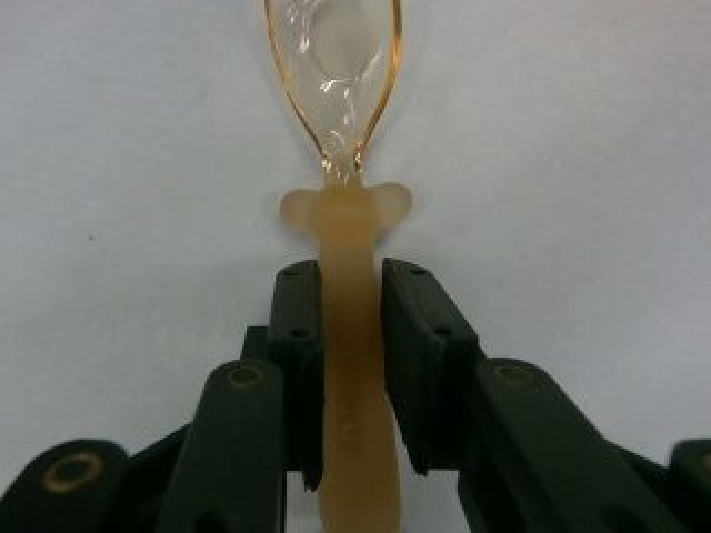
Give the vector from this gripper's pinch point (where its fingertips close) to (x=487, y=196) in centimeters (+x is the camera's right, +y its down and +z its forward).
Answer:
(3.1, -2.4, 0.0)

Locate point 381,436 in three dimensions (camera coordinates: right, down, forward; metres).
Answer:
(0.004, 0.031, 0.089)

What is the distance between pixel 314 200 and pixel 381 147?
26 mm

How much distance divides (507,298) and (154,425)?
0.287 feet

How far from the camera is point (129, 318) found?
0.342 feet

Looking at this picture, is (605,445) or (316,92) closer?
(605,445)

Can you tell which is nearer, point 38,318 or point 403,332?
point 403,332

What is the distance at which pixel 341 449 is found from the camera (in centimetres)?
8.8

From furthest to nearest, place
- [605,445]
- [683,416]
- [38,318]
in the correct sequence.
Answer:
[683,416]
[38,318]
[605,445]

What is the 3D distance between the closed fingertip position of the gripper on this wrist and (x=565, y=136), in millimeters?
62

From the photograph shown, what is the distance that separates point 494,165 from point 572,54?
31 millimetres

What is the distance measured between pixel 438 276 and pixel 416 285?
0.03m

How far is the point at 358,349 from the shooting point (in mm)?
89

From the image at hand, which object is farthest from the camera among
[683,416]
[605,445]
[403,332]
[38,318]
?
[683,416]

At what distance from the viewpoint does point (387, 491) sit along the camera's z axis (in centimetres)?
8.9

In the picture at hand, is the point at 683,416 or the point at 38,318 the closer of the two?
the point at 38,318

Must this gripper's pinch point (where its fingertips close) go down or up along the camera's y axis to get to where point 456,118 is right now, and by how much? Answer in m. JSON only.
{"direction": "up", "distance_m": 0.041}

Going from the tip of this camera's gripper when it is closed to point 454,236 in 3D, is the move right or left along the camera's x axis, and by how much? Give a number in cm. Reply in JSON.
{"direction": "right", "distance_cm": 2.4}

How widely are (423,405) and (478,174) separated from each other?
0.06 m

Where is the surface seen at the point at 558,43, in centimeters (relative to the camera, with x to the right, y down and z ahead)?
(4.6, -5.1, 11.4)

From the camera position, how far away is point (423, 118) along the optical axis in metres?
0.11

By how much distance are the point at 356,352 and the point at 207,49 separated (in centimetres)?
7.2

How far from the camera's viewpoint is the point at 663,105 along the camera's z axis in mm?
119

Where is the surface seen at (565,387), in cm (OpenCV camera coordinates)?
(5.0, 2.9, 12.1)

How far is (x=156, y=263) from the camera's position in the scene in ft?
0.34

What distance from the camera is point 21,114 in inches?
3.83

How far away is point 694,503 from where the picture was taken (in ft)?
0.19
